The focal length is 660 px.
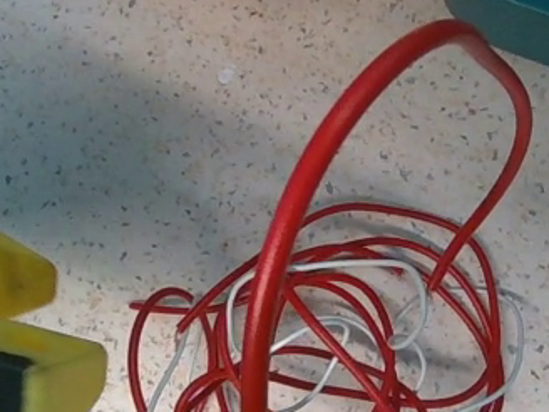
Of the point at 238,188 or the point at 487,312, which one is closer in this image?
the point at 487,312

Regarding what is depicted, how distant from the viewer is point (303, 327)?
270 millimetres

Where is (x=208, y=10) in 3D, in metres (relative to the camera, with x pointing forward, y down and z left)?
(0.312, -0.092, 0.032)

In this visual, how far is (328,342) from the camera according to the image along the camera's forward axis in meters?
0.24

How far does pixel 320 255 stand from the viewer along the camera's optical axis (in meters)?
0.27

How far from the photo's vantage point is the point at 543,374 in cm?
25.1

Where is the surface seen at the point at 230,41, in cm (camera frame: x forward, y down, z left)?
(30.6, -7.6, 2.1)

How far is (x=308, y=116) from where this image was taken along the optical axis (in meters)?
0.29

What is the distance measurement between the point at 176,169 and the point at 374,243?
0.10 m

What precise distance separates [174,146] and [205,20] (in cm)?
6.2

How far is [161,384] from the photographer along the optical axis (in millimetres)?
276

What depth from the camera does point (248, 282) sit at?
0.904 feet

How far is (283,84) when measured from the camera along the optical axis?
29.7 centimetres

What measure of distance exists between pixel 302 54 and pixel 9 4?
157 mm

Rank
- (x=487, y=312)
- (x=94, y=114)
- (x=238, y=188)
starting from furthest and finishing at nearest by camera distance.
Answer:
(x=94, y=114) → (x=238, y=188) → (x=487, y=312)

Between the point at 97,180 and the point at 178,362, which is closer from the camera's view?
the point at 178,362

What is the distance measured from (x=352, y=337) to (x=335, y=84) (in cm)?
11.0

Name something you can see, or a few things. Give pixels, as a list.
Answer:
- red cable (290, 221)
- white cable (518, 332)
